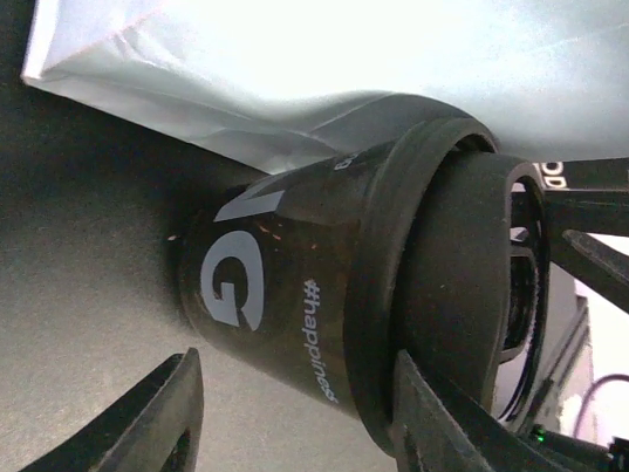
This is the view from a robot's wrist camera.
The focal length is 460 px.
Q1. how far is the bag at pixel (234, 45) off the gripper centerline, left or right, in centimetres?
A1. Left by 1.4 cm

Q2. What is the remaining forward travel for the fingers to reach the bag, in centimetres?
A2. Approx. 3.2 cm

Q3. From the hand camera, give the bag's vertical offset from the gripper centerline. (Unit: centimetres)
A3. Up by 6.3 cm

